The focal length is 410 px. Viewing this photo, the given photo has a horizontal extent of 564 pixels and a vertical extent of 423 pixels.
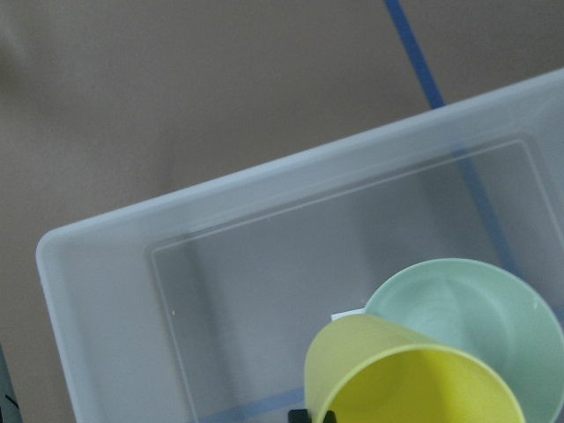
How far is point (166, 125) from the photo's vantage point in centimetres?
32.8

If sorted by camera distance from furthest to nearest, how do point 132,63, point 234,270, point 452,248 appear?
point 132,63 > point 234,270 > point 452,248

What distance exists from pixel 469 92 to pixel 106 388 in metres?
0.309

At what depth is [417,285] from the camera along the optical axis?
0.944ft

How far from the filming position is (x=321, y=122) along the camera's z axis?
308 millimetres

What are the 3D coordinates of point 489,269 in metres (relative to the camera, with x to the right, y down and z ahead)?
(0.124, 0.033, 0.246)

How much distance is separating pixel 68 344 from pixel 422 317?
0.223 meters

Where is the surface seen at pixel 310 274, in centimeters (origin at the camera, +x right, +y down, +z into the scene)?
(2.1, 4.5, 30.3)

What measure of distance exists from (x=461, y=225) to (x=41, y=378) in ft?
1.141

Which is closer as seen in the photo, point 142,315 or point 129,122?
point 142,315

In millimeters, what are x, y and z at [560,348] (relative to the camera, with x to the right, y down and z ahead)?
(161, 78, 236)

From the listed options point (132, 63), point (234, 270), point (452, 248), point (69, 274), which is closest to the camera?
point (69, 274)

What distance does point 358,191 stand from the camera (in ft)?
0.988

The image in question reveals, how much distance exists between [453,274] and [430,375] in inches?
3.45

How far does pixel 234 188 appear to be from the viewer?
8.66 inches

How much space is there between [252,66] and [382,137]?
0.158 meters

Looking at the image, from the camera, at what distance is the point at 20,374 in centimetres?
33.4

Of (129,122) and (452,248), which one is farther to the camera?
(129,122)

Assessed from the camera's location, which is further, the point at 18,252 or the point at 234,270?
the point at 18,252

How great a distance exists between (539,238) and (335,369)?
0.195m

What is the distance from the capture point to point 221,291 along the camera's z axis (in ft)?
1.025

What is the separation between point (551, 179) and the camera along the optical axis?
278 mm

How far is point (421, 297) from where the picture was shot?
11.29 inches
